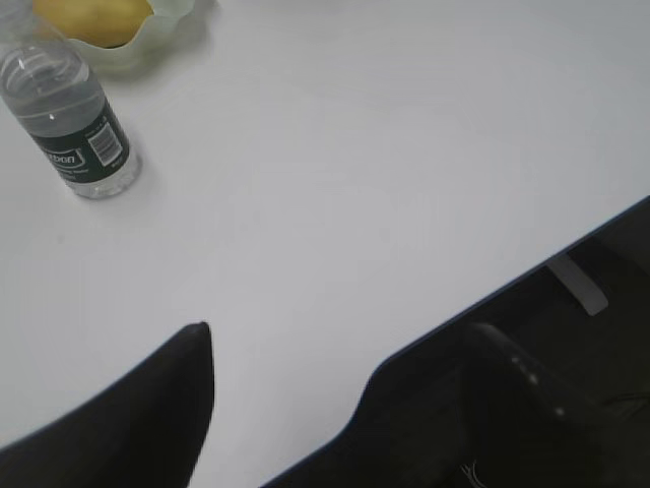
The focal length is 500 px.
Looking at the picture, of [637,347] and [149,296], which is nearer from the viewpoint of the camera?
[149,296]

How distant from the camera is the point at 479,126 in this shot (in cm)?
44.9

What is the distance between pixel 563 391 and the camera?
8.7 centimetres

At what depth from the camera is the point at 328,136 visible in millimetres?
445

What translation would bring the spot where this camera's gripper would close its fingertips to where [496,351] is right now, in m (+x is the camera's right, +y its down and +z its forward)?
(0.032, -0.010, -0.019)

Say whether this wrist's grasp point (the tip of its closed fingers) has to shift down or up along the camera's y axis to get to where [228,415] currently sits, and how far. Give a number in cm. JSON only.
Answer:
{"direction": "down", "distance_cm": 8.6}

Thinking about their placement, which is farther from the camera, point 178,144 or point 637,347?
point 637,347

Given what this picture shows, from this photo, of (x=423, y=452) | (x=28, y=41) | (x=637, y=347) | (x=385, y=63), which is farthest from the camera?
(x=637, y=347)

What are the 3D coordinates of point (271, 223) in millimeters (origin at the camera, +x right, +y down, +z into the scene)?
(-43, -1, 396)

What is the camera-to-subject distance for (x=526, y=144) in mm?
437

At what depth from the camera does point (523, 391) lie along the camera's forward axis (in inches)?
3.42

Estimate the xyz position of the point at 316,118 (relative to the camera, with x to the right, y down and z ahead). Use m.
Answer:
(-0.008, -0.097, 0.457)

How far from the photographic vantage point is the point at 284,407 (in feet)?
1.055

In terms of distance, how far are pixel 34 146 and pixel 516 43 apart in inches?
18.41

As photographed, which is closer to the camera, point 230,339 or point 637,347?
point 230,339

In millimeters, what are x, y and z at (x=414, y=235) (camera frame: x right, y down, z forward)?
(70, 8, 389)

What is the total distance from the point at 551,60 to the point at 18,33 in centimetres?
45.2

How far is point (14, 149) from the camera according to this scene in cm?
43.9

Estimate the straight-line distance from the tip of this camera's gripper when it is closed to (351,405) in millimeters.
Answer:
218

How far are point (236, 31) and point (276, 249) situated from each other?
26.8 cm

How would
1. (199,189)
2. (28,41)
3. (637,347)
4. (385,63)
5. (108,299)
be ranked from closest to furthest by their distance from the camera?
1. (28,41)
2. (108,299)
3. (199,189)
4. (385,63)
5. (637,347)

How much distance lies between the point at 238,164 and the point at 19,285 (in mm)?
187

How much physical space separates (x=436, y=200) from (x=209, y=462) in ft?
0.821

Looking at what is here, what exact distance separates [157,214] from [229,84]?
15.4 cm

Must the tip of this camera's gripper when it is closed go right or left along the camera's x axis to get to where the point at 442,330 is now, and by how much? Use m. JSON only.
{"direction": "right", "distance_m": 0.080}

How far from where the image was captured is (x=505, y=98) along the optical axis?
46.8cm

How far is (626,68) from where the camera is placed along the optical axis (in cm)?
48.8
